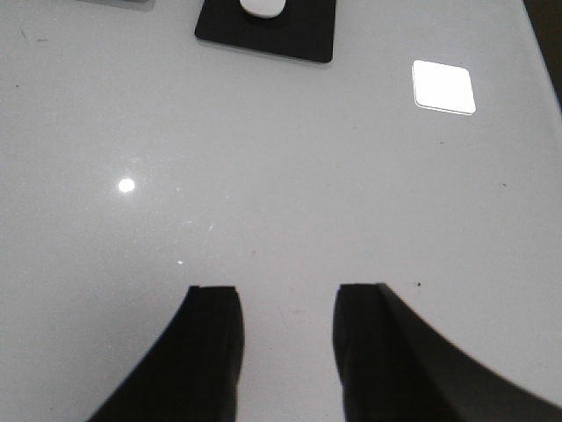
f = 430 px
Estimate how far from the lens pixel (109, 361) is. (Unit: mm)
about 320 mm

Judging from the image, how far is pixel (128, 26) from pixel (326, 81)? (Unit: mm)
about 233 mm

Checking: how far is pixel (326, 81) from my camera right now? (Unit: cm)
about 49.8 cm

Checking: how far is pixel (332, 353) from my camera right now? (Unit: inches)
about 13.5 in

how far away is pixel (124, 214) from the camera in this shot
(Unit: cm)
about 38.0 cm

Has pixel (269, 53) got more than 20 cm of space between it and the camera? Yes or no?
yes

